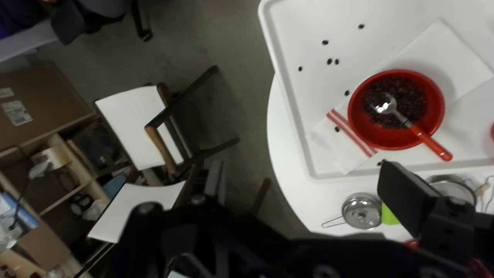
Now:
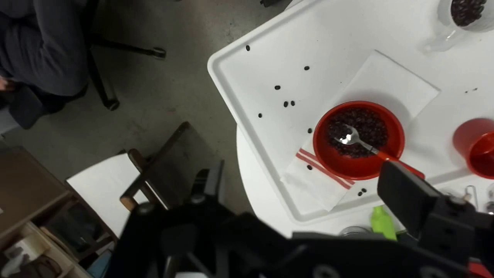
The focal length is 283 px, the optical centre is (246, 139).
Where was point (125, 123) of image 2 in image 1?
[155, 57]
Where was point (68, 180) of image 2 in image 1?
[97, 103]
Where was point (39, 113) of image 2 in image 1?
[79, 30]
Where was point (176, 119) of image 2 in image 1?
[206, 61]
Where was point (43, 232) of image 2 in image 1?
[68, 145]
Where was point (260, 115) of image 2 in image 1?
[300, 68]
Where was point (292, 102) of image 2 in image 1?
[337, 61]
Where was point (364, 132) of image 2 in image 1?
[403, 103]
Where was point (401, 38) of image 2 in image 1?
[471, 10]
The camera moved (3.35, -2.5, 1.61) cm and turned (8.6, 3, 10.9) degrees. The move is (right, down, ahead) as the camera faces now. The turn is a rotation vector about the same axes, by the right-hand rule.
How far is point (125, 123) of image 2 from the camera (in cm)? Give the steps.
In image 1: (155, 57)
Lens distortion: small
Without the rotation = (155, 57) rotated by (-8.6, -3, -10.9) degrees = (131, 120)
Parallax in x = 131 - 125 = 6 px, too small to triangulate
Depth ≈ 176.2 cm
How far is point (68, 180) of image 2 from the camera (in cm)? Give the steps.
In image 1: (97, 103)
Lens distortion: small
Without the rotation = (97, 103) rotated by (-8.6, -3, -10.9) degrees = (77, 176)
Parallax in x = 77 - 68 = 9 px, too small to triangulate
Depth ≈ 138.5 cm
